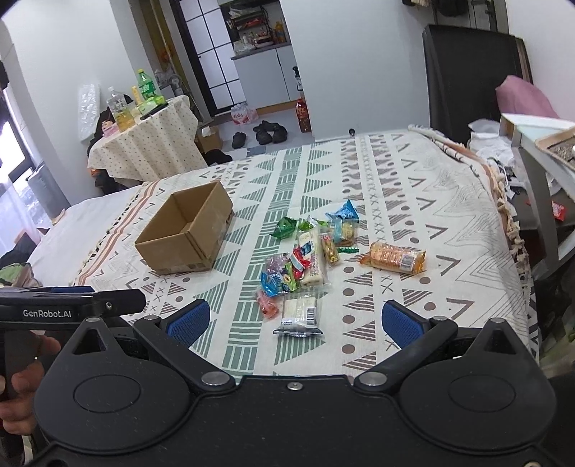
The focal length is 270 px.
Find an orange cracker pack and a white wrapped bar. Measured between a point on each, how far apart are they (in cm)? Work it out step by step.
Orange cracker pack: pixel (393, 257), depth ≈ 40.0 cm
White wrapped bar: pixel (300, 316), depth ≈ 37.1 cm
Gap in the image plane ≈ 16.8 cm
Depth gap = 40.0 − 37.1 = 2.9 cm
Straight-line distance = √(gap in the image plane² + depth gap²) = √(16.8² + 2.9²) = 17.0 cm
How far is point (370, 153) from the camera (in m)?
0.701
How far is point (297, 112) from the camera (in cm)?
198.6
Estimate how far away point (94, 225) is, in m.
0.882
